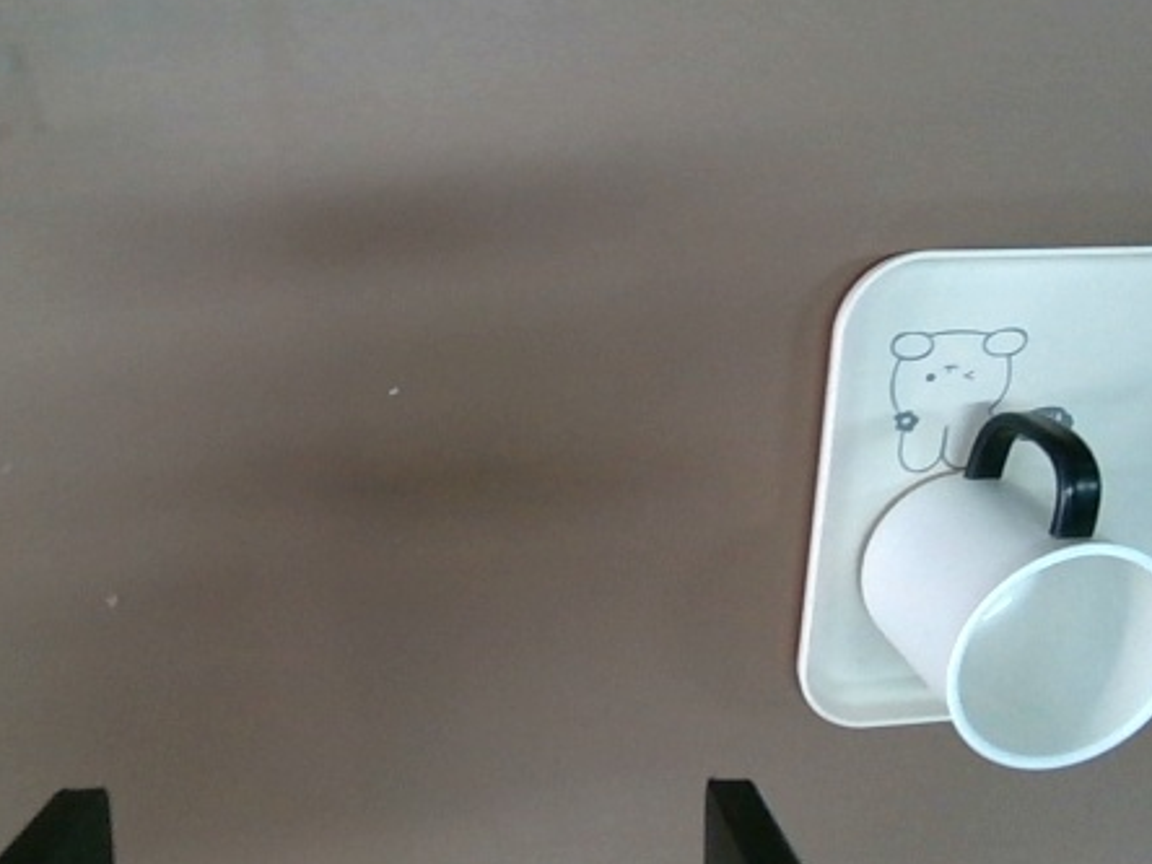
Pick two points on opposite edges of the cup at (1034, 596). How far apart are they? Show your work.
Actual span: about 8.1 cm
Edge pixels: (925, 679), (1107, 542)
Span in pixels = sqrt((1107 - 925)^2 + (679 - 542)^2) = 228 px
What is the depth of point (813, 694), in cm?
45.4
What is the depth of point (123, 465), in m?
0.39
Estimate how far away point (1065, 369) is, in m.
0.42
